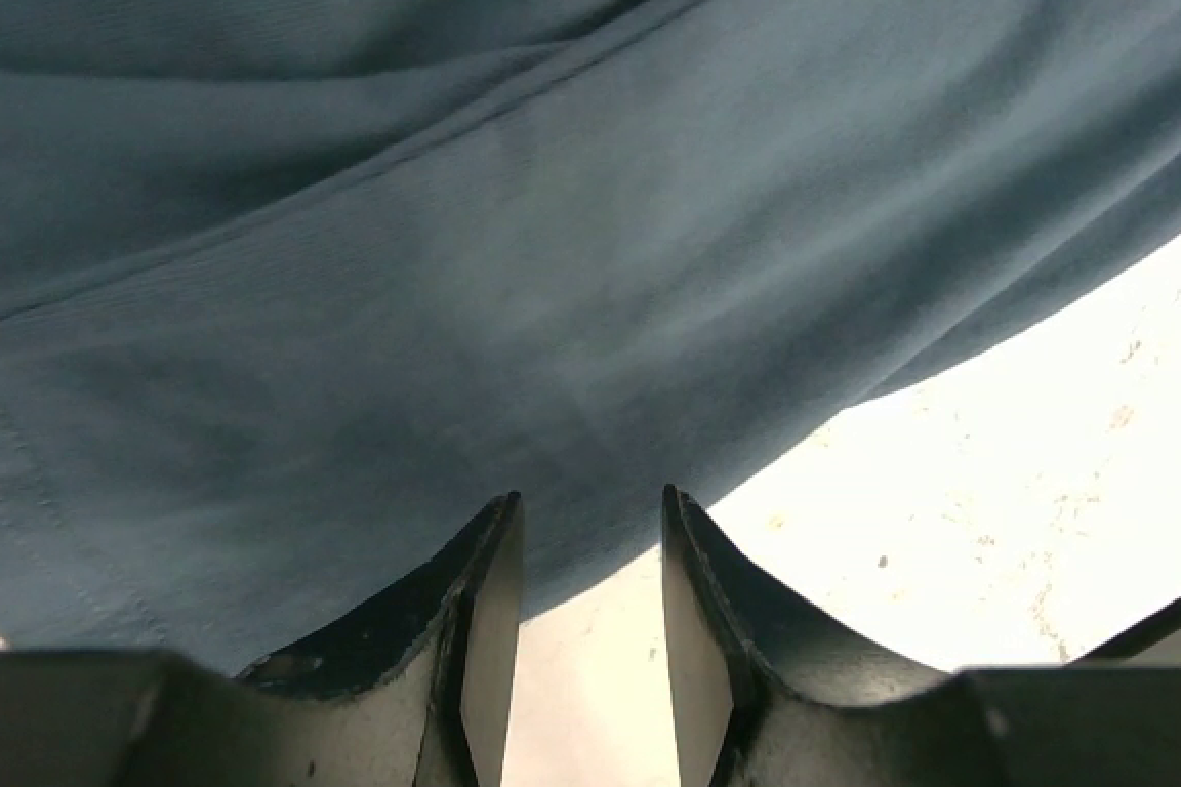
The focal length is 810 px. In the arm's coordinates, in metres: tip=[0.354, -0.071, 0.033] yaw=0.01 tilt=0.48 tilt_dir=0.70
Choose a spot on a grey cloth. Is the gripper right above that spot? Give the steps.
Grey cloth: at (782, 218)
Spot straight below the gripper: (552, 453)
Offset right in the image: about 0.045 m
Offset up in the image: about 0.045 m
Image right, in the arm's axes = (cos(yaw), sin(yaw)) = (cos(0.01), sin(0.01)) = (1.000, 0.010)
Image up, in the arm's axes = (-sin(yaw), cos(yaw)) = (-0.010, 1.000)
Move = offset right * image right + offset up * image up = 0.045 * (1.000, 0.010) + 0.045 * (-0.010, 1.000) = (0.045, 0.045) m
Goal = tip + move = (0.354, -0.071) + (0.045, 0.045) = (0.399, -0.026) m
Length of the move = sqrt(0.045^2 + 0.045^2) = 0.064 m
Lined up (within 0.02 m)? 0.064 >= 0.02, so no
